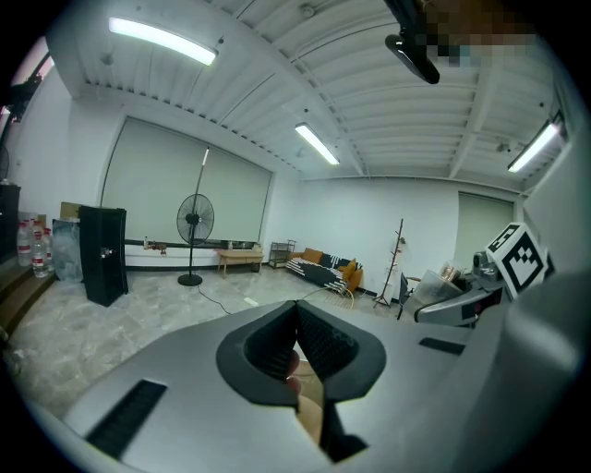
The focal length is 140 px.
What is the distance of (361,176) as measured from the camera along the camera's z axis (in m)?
3.166

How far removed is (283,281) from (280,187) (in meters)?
2.495

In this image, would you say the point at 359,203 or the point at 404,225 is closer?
the point at 404,225

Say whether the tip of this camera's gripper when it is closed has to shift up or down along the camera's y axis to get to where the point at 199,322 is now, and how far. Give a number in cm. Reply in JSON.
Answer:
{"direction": "down", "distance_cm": 89.1}

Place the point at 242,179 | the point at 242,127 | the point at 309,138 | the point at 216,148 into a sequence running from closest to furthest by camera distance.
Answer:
the point at 309,138 < the point at 242,127 < the point at 216,148 < the point at 242,179

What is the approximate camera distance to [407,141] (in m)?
1.663

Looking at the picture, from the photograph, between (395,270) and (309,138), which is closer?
(309,138)

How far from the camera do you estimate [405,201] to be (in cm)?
251.8

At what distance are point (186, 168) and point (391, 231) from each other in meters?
4.373

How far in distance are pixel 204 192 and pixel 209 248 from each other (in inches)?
46.35

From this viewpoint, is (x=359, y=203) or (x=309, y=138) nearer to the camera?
(x=309, y=138)

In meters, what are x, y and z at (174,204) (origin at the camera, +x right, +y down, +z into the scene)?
(-2.202, -0.565, 2.098)

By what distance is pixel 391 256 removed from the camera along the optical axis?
2588 millimetres

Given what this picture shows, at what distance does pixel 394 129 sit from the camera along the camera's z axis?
1536mm

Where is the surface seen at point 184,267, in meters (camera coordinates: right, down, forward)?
(-2.100, 0.621, 2.239)

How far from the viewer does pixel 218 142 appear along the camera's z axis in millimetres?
2339

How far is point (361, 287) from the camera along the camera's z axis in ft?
9.713

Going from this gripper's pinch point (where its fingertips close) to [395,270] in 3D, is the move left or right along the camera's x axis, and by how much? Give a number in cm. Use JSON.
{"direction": "right", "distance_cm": 197.2}

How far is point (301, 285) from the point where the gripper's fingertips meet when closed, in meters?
2.963

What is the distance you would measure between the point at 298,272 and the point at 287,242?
1.266 m

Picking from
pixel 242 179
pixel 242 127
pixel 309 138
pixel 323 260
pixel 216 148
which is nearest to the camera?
pixel 309 138

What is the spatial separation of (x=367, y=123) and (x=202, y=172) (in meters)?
3.051

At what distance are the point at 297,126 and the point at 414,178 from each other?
275.4 centimetres

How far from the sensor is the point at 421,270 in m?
2.206

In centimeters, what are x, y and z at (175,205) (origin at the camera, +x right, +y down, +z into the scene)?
(-219.1, -55.0, 211.4)

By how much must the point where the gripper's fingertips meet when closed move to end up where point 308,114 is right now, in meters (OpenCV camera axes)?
(0.215, -1.866, 1.588)

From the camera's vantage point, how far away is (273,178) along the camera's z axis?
362.1cm
